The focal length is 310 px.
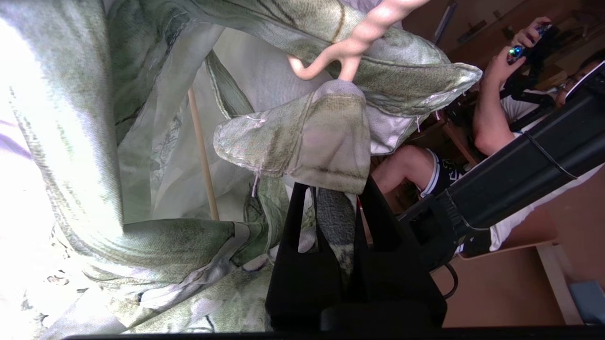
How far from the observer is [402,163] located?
1.302m

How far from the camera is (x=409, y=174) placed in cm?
129.2

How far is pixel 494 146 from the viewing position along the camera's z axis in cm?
95.1

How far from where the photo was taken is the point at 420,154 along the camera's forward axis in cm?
125.9

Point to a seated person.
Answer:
(487, 123)
